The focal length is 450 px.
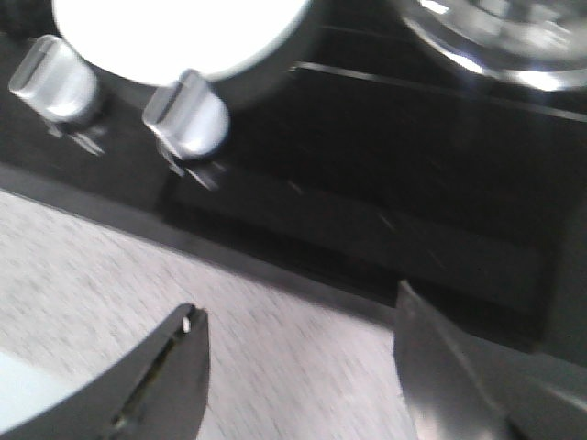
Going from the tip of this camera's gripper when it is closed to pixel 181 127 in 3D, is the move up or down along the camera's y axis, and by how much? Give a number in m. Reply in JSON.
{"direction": "up", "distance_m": 0.076}

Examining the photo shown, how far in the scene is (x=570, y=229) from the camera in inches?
8.88

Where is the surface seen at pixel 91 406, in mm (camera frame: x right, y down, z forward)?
(-31, 31, 71)

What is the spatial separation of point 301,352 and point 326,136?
12.4 centimetres

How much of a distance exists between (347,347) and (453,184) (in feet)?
0.340

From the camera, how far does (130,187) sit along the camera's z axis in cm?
28.4

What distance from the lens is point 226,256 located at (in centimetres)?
25.6

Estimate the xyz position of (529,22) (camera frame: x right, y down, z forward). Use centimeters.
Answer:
(13.3, -10.4, 25.3)

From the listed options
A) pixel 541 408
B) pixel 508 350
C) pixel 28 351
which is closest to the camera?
pixel 541 408

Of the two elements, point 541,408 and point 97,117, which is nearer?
point 541,408

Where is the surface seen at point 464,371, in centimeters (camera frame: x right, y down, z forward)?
(2.9, 2.7, 7.7)

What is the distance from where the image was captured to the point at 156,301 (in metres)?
0.257

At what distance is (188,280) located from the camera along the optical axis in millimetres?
258

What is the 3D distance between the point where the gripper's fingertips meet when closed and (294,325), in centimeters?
12.5

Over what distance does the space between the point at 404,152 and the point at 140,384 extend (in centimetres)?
21.0

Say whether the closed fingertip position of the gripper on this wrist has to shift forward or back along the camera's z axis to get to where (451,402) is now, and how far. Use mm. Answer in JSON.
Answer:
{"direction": "back", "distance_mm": 37}

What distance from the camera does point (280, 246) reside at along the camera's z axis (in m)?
0.251

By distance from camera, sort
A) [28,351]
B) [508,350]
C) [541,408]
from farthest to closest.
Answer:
[28,351], [508,350], [541,408]

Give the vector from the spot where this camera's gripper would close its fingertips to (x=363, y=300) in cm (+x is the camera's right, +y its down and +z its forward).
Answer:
(3.5, 1.5, 11.7)

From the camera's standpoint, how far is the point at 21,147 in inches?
12.25

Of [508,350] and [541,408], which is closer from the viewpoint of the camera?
[541,408]

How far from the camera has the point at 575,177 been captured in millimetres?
234

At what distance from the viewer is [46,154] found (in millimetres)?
305

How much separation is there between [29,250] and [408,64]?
10.26 inches

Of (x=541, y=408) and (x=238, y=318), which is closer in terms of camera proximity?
(x=541, y=408)

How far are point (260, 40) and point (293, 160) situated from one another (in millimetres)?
82

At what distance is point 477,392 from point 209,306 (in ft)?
0.644
